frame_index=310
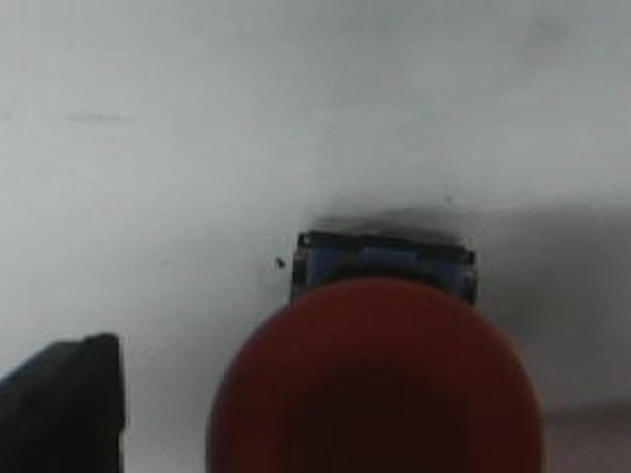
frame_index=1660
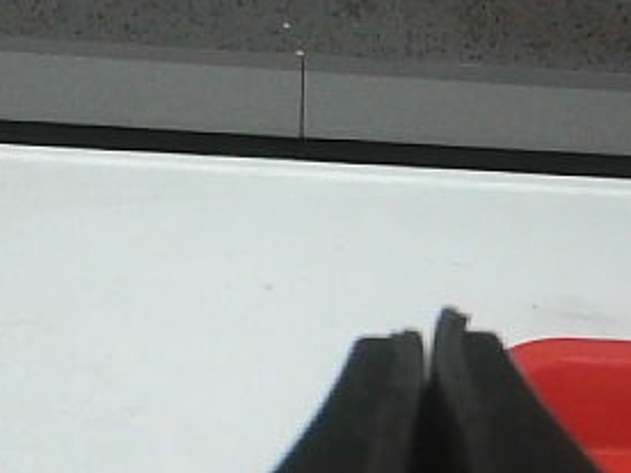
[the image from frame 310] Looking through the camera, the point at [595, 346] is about 202 mm away.
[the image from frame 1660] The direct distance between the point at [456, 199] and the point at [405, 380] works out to 430 mm.
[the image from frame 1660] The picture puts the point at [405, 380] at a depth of 111 mm.
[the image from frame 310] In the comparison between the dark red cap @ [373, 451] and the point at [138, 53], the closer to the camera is the dark red cap @ [373, 451].
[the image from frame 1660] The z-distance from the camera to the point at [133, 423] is 399 mm.
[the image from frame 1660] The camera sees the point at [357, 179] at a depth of 552 mm.
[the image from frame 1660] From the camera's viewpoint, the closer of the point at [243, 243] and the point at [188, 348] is the point at [188, 348].
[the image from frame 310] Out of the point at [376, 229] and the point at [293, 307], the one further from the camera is the point at [376, 229].
